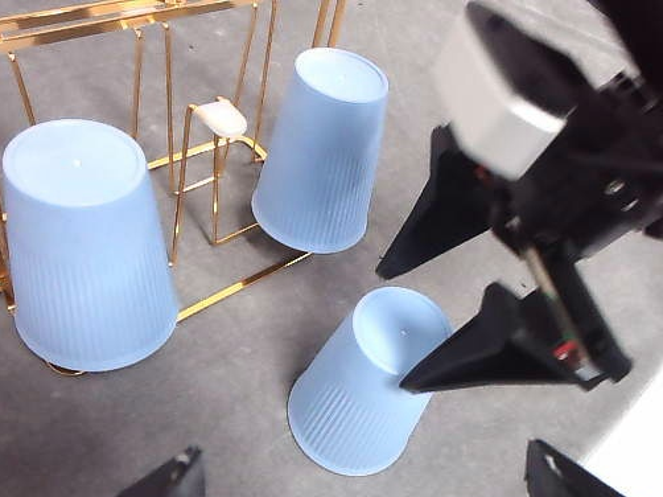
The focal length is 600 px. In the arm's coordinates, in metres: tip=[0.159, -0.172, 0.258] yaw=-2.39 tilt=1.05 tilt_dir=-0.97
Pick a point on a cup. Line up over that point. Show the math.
Cup: at (311, 198)
Where the gripper would land: below the image
Error right in the image ≈ -0.002 m
Error up in the image ≈ 0.240 m
Image right, in the arm's axes = (cos(yaw), sin(yaw)) = (cos(-2.39), sin(-2.39)) = (-0.731, -0.683)
Image up, in the arm's axes = (-sin(yaw), cos(yaw)) = (0.683, -0.731)
Move = error right · image right + error up · image up = -0.002 · (-0.731, -0.683) + 0.240 · (0.683, -0.731) = (0.165, -0.174) m
Goal = tip + move = (0.159, -0.172) + (0.165, -0.174) = (0.324, -0.346) m
Distance to move = √(0.165² + (-0.174)²) = 0.240 m
Lined up before the move (within 0.02 m)? 0.240 ≥ 0.02, so no
